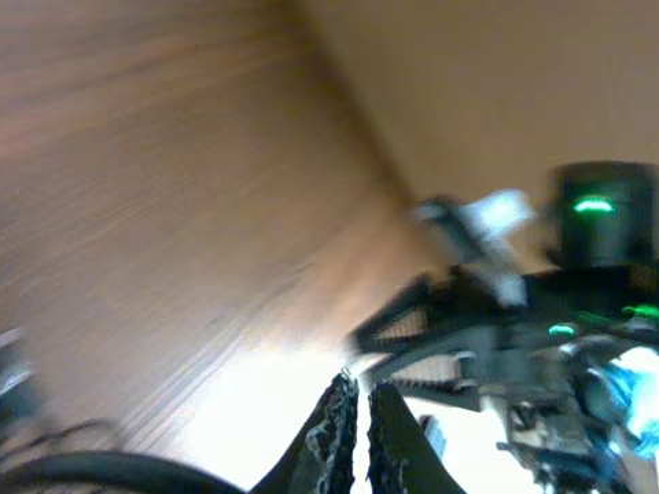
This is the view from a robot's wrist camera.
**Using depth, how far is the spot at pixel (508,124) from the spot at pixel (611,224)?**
About 54.4 cm.

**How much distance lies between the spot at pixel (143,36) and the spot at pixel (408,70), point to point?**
About 42.4 cm.

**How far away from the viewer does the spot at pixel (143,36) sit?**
About 58.4 cm.

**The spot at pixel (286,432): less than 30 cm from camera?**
No.

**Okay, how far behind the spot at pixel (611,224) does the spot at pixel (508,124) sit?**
About 48.8 cm.

